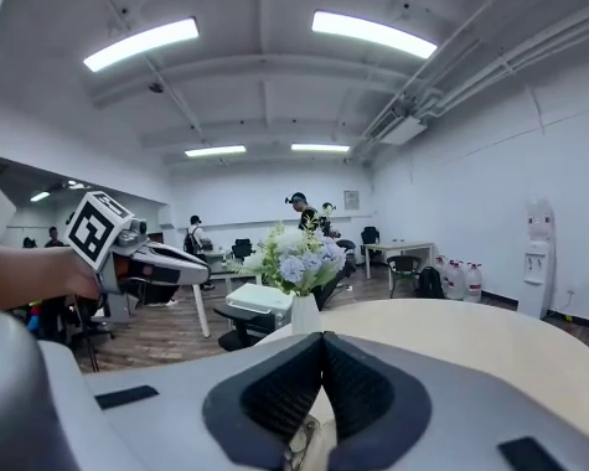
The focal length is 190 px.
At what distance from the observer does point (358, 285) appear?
3.291m

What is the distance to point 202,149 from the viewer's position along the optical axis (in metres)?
3.292

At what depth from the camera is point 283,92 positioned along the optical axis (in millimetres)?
2665

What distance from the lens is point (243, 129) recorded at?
353.8cm

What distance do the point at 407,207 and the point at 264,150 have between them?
3.527m

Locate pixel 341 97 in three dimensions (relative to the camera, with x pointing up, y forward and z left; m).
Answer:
(2.393, 2.739, -0.727)

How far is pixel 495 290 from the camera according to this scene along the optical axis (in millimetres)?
1542

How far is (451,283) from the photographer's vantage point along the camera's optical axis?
6.555 ft

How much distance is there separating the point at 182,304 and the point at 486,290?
15.438ft

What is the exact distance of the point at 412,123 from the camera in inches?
95.30

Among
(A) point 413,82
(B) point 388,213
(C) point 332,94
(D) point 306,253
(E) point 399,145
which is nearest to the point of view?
(D) point 306,253

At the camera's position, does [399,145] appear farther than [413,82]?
Yes

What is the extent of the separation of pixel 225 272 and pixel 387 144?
14.611ft

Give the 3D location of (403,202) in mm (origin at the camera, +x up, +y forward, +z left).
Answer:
(739, 3613, -2353)

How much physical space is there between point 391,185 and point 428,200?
133.9 cm

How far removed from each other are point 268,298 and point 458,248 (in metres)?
2.878

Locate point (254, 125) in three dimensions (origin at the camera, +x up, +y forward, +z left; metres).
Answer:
(2.217, 3.547, 0.858)

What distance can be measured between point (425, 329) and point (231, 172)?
5.046 metres

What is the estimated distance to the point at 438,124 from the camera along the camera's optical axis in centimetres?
235.6

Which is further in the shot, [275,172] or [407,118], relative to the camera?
[275,172]

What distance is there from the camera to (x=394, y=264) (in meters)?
2.444

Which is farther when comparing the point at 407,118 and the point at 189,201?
the point at 189,201

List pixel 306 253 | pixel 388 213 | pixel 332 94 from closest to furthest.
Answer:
1. pixel 306 253
2. pixel 332 94
3. pixel 388 213
